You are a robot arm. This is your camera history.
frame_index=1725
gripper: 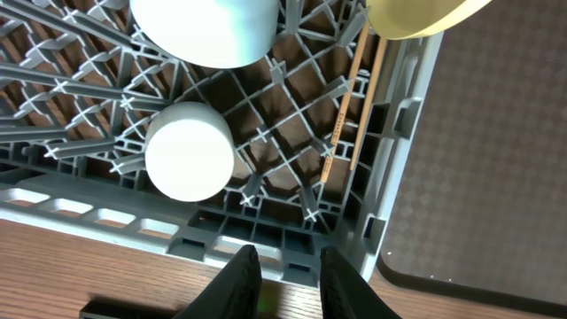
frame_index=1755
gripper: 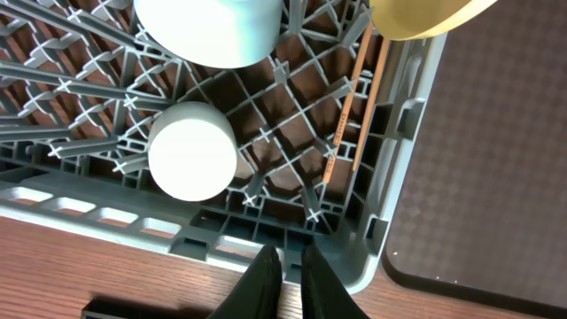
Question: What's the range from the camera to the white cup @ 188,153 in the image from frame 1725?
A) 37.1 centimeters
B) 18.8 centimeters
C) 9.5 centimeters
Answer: B) 18.8 centimeters

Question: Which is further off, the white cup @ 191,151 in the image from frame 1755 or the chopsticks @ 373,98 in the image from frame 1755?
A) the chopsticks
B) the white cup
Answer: A) the chopsticks

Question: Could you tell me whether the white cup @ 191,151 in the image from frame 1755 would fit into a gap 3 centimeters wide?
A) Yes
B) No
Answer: B) No

